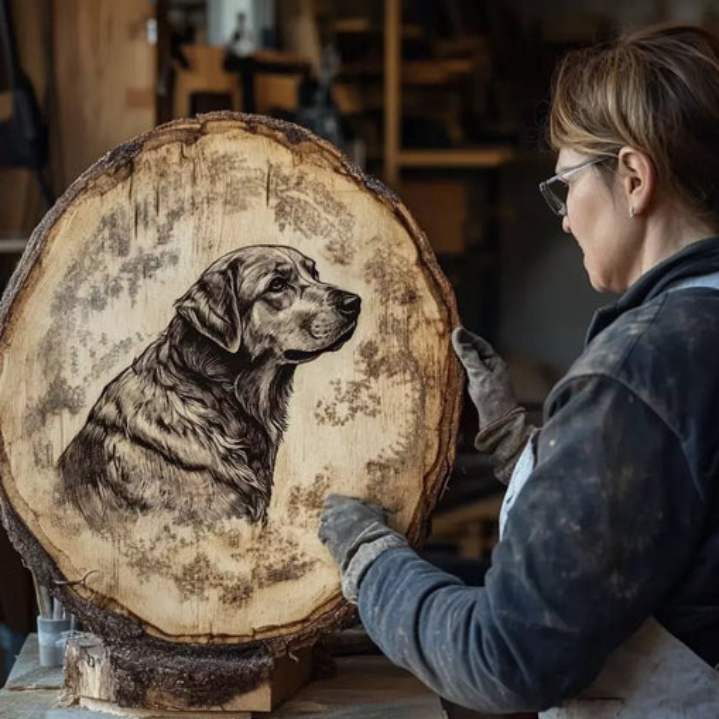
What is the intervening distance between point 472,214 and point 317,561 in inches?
192

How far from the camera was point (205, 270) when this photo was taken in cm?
217

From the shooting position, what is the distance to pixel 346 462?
215cm

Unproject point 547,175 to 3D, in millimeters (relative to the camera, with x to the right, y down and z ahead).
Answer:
(1137, -1111, 8958)

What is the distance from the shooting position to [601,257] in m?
1.86

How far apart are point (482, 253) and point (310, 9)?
5.44ft

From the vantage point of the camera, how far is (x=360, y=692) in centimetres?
231

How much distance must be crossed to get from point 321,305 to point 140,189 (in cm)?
31

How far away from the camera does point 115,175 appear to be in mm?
2161

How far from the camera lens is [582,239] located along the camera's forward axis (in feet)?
6.15

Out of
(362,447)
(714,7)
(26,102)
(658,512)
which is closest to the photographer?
(658,512)

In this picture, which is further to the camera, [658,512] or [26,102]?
[26,102]

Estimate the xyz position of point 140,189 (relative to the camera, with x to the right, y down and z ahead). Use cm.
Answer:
(-32, -25, 217)

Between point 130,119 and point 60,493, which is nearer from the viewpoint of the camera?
point 60,493

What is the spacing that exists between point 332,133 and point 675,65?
380 cm

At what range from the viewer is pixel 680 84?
175 centimetres

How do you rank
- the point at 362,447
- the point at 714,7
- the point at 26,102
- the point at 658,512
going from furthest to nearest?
1. the point at 714,7
2. the point at 26,102
3. the point at 362,447
4. the point at 658,512

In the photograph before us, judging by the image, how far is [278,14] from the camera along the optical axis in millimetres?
6307

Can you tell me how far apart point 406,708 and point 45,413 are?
2.27ft

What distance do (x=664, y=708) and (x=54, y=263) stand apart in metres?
1.06

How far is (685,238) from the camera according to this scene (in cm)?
182

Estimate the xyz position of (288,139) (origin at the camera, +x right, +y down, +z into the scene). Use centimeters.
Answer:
(-10, -32, 216)
